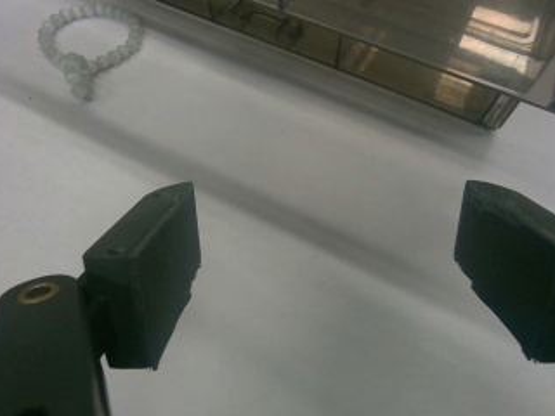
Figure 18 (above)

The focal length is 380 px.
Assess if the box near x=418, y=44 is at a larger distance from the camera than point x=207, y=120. no
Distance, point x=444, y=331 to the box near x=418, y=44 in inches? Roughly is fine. About 4 inches apart.
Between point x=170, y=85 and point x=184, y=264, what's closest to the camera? Point x=184, y=264, I think.
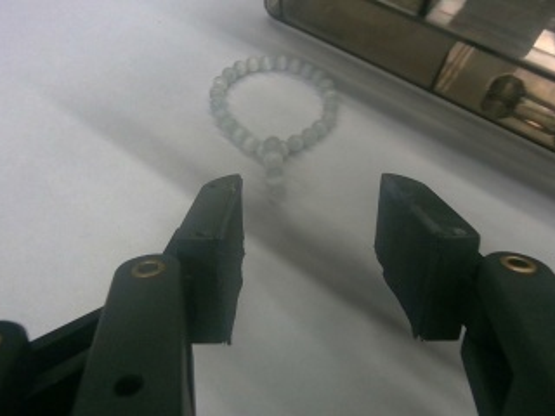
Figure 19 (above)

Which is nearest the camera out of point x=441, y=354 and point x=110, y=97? The closer one is point x=441, y=354.
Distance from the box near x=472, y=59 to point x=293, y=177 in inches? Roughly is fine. Approximately 3 inches.
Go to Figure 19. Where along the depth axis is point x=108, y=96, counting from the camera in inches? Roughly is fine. The depth is 6 inches.
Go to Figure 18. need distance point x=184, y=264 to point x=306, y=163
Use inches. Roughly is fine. Around 3 inches.
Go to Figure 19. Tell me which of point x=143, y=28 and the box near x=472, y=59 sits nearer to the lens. Looks like the box near x=472, y=59.
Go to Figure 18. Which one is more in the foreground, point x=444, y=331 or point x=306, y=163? Should be point x=444, y=331.
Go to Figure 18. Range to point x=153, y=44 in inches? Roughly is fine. Roughly 8 inches.
